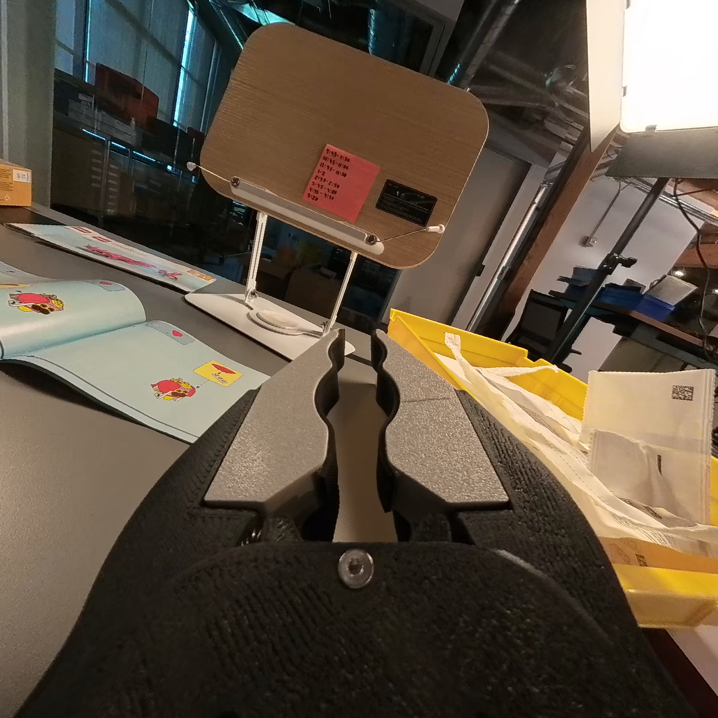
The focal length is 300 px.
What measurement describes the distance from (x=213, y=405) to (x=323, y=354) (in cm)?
16.7

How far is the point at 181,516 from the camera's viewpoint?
0.062m

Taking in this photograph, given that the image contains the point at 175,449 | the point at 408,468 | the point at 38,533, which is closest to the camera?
the point at 408,468

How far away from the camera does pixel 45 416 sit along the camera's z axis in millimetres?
176

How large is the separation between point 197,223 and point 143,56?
77.88 inches

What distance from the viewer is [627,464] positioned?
0.217 m

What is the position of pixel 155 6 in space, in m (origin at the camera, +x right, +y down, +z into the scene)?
(-2.388, -4.129, 3.533)

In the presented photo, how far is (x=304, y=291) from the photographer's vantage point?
2.875 m

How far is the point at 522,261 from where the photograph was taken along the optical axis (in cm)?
260.4

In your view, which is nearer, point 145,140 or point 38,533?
point 38,533

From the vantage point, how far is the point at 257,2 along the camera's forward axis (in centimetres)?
320.9

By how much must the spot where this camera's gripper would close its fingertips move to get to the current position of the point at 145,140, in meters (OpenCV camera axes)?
(-2.303, -2.342, 3.093)

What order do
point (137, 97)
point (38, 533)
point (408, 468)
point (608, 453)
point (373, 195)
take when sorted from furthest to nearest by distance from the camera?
point (137, 97) > point (373, 195) > point (608, 453) > point (38, 533) > point (408, 468)

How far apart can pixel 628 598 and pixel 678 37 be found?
738 mm

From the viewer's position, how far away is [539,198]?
13.032ft

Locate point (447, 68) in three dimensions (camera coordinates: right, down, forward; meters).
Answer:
(0.817, -2.687, 2.784)

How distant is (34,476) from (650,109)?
0.908 m

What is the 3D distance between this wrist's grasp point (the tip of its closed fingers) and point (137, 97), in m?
4.499

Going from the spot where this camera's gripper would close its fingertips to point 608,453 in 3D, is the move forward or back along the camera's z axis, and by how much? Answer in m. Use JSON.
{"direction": "forward", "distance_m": 0.065}

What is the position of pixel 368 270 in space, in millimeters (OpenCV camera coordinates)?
(129, -1250, 4240)

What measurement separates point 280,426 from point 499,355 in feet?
1.299

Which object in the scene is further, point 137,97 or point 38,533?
point 137,97

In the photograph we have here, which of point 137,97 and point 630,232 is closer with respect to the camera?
point 630,232

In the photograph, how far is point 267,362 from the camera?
341mm

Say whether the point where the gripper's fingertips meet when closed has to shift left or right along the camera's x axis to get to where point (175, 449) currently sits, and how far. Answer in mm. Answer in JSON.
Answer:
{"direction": "left", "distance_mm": 115}

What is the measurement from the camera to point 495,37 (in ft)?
7.349

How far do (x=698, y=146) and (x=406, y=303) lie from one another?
3668 mm
